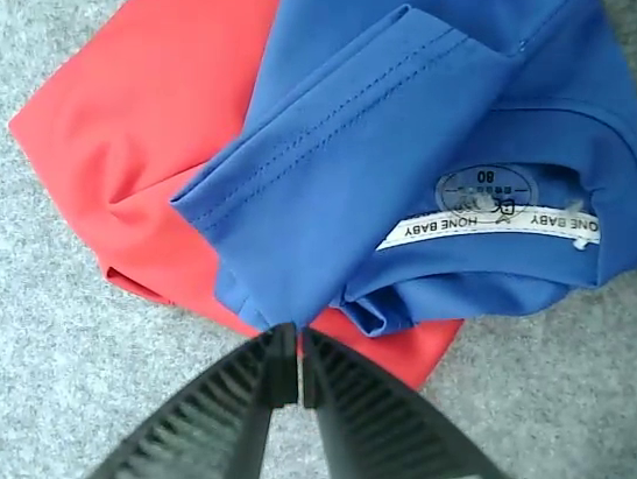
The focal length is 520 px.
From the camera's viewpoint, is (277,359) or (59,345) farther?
(59,345)

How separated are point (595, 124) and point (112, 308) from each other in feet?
0.733

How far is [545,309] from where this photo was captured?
0.211 meters

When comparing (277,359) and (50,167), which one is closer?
(277,359)

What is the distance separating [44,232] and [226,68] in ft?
0.437

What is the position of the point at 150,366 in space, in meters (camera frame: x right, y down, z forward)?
(-0.082, 0.062, 0.257)

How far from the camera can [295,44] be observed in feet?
0.583

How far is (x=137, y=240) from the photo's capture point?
206mm

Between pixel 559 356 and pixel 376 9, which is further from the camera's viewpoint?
pixel 559 356

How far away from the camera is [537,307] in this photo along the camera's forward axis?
20.0 cm

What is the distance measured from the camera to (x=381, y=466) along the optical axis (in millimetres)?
82

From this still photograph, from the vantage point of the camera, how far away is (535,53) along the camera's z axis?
0.181 metres

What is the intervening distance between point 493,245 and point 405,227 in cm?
3.3

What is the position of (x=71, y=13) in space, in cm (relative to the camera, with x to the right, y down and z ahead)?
(-11.1, -10.2, 24.2)

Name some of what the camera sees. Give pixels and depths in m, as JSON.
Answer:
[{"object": "red shirt", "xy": [132, 143], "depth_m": 0.210}]

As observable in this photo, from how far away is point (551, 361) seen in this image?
0.212 m

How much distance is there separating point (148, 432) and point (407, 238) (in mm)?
130

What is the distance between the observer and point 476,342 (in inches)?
8.58
